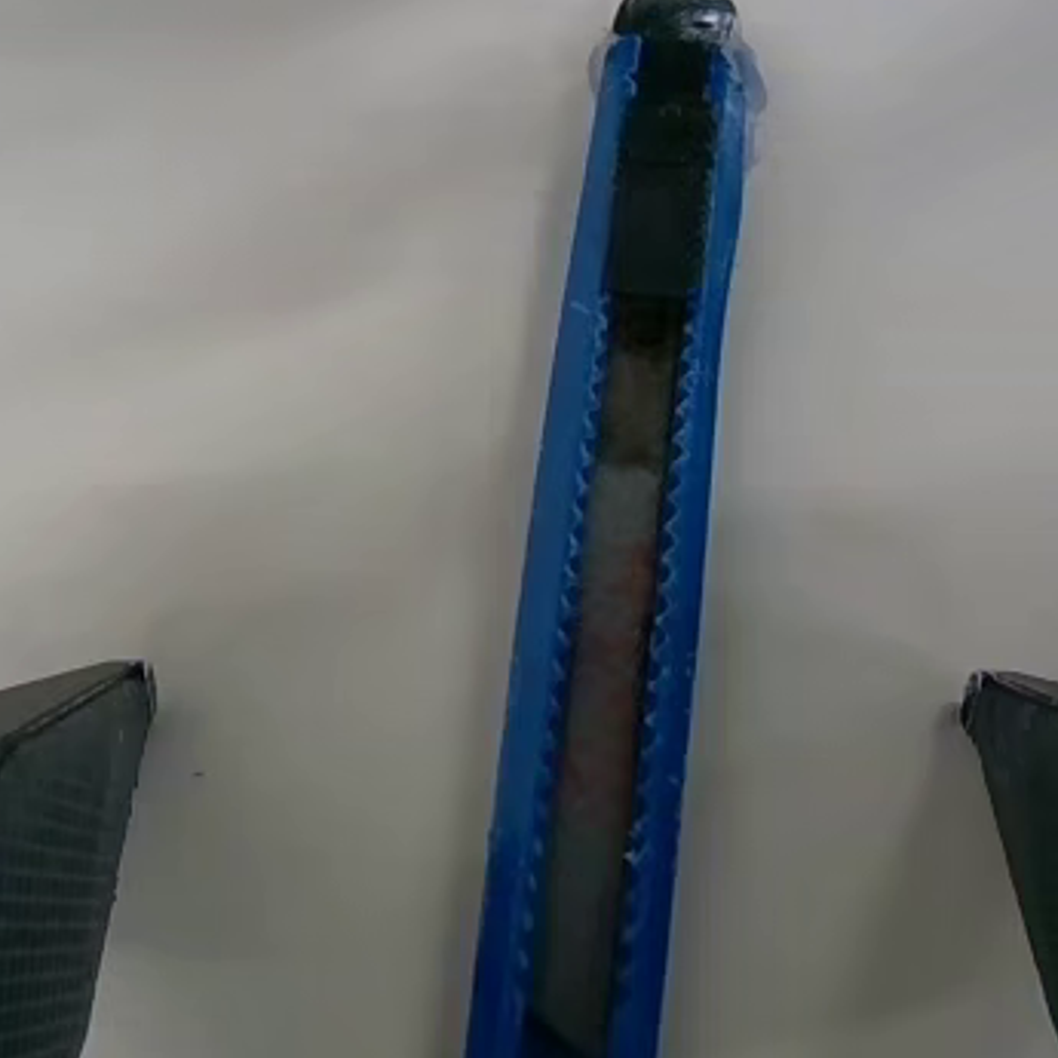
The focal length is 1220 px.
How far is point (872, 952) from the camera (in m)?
0.097
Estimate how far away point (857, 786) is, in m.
0.101
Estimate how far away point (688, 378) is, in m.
0.101
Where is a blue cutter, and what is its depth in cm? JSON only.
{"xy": [611, 599], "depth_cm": 9.7}
